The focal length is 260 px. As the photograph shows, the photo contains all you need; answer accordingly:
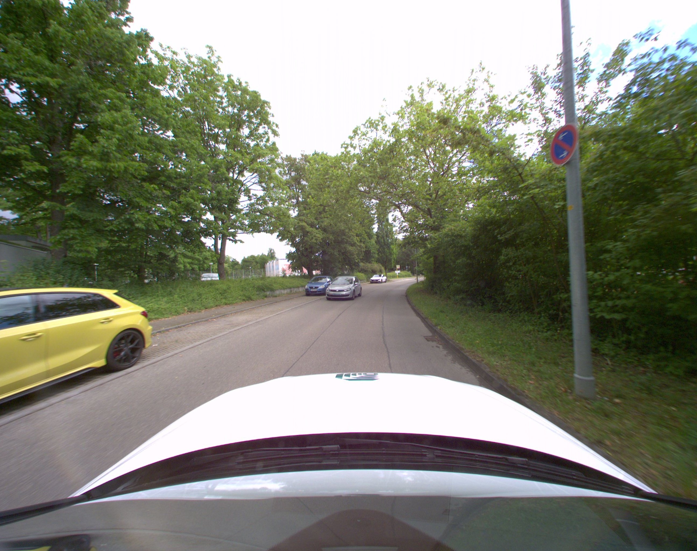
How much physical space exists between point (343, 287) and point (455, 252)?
7.27 m

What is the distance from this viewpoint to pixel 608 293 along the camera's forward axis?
176 inches

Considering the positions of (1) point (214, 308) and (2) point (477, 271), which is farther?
(1) point (214, 308)

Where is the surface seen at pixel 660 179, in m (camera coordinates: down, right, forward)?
(-1.50, 4.92, 4.18)

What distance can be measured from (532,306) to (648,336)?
2596mm

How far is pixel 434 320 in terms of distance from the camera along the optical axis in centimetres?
740

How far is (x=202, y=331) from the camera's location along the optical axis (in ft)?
24.2

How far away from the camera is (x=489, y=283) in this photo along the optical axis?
9.91 m

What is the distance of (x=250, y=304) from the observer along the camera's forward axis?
14050 mm

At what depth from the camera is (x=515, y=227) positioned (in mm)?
6485

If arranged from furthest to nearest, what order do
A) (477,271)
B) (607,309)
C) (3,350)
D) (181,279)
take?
(181,279), (477,271), (607,309), (3,350)

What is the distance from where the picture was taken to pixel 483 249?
816cm

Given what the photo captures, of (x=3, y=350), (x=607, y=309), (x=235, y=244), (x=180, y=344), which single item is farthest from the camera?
(x=235, y=244)

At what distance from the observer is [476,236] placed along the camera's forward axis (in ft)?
27.1

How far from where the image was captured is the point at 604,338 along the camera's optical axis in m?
4.62

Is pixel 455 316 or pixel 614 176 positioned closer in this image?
pixel 614 176

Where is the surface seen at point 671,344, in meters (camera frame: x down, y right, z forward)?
(1.22, 5.58, 4.58)

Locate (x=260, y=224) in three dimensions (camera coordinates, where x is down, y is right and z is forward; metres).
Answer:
(-3.96, -7.52, 21.16)

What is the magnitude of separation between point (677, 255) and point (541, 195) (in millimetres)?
2142

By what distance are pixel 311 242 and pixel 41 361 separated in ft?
67.3

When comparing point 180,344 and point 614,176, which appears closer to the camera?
point 614,176

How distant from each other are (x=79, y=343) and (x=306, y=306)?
932 cm

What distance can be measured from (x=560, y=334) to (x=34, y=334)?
8.56 m
